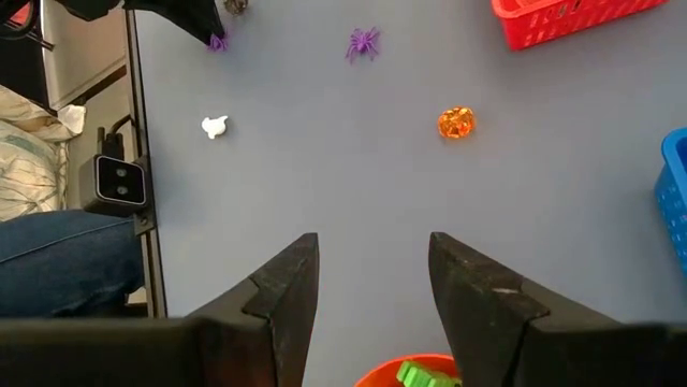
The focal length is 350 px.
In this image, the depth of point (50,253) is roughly 54.2 centimeters.
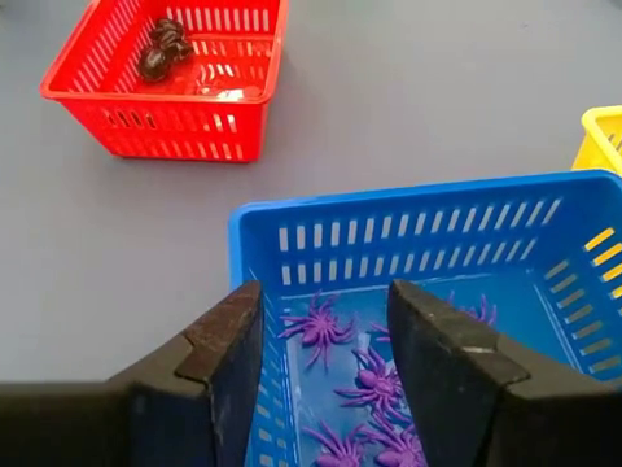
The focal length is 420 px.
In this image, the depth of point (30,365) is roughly 17.8 centimeters.
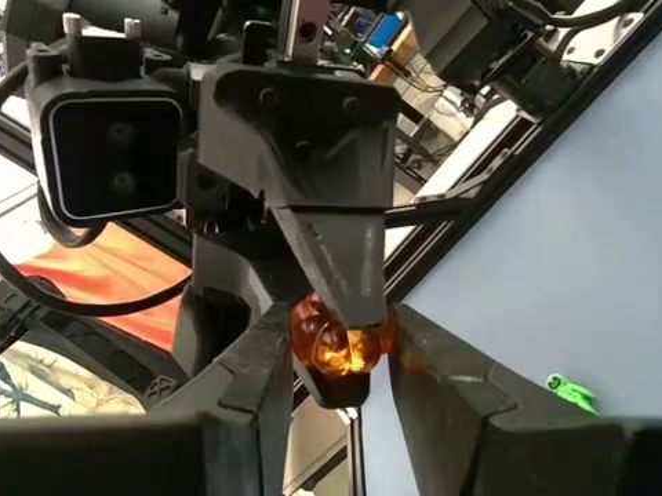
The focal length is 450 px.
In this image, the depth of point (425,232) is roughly 55.4 centimeters.
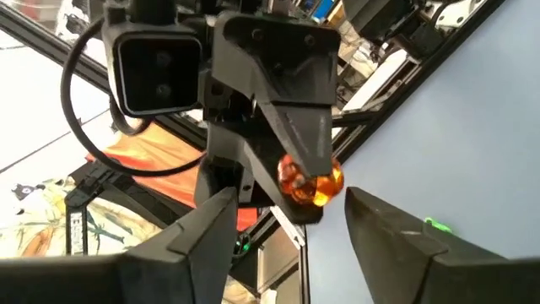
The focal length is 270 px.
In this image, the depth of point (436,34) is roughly 41.3 centimeters.
